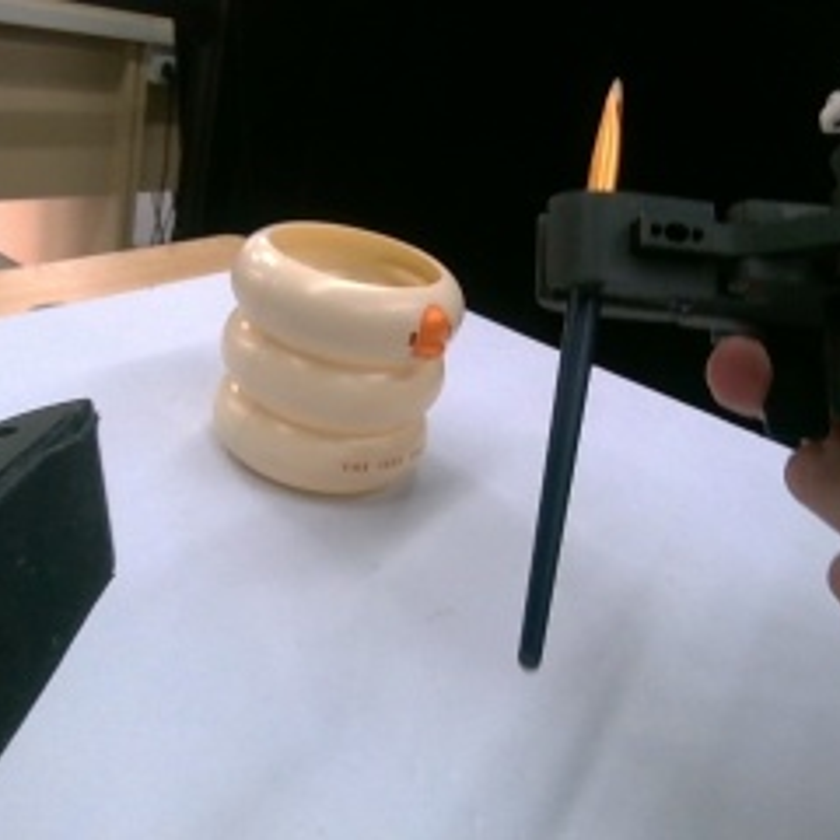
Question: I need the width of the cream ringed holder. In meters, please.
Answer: 0.095 m

